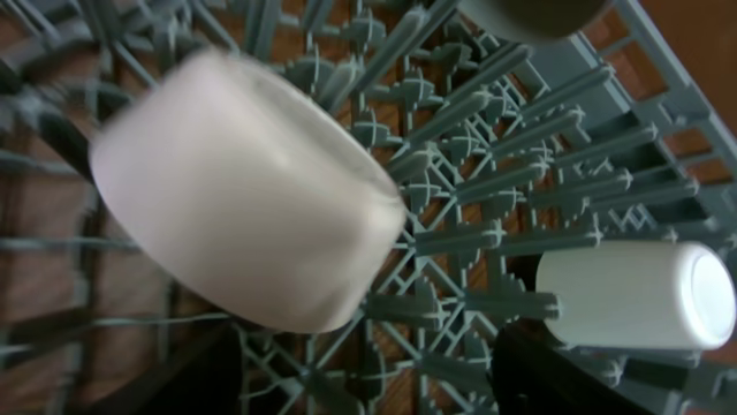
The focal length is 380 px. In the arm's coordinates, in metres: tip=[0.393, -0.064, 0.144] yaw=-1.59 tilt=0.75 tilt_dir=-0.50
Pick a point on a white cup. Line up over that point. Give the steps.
White cup: at (632, 293)
Spot straight below the gripper: (312, 325)
Offset right in the picture ≈ 0.185 m
Offset up in the picture ≈ 0.013 m
Picture right, in the arm's axes = (cos(yaw), sin(yaw)) = (cos(-1.59), sin(-1.59)) = (-0.019, -1.000)
Picture up, in the arm's axes = (-sin(yaw), cos(yaw)) = (1.000, -0.019)
Move = offset right × picture right + offset up × picture up = 0.185 × (-0.019, -1.000) + 0.013 × (1.000, -0.019) = (0.009, -0.185) m
New position = tip + move = (0.393, -0.064) + (0.009, -0.185) = (0.402, -0.249) m
Length of the move = √(0.009² + (-0.185)²) = 0.185 m
Lined up before the move (within 0.02 m)? 0.185 ≥ 0.02, so no
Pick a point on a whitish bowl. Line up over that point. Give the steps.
Whitish bowl: at (248, 189)
Spot straight below the gripper: (312, 325)
Offset right in the picture ≈ -0.029 m
Offset up in the picture ≈ 0.043 m
Picture right, in the arm's axes = (cos(yaw), sin(yaw)) = (cos(-1.59), sin(-1.59)) = (-0.019, -1.000)
Picture up, in the arm's axes = (-sin(yaw), cos(yaw)) = (1.000, -0.019)
Move = offset right × picture right + offset up × picture up = -0.029 × (-0.019, -1.000) + 0.043 × (1.000, -0.019) = (0.044, 0.028) m
New position = tip + move = (0.393, -0.064) + (0.044, 0.028) = (0.437, -0.036) m
Length of the move = √(0.044² + 0.028²) = 0.052 m
Lined up before the move (within 0.02 m)? 0.052 ≥ 0.02, so no
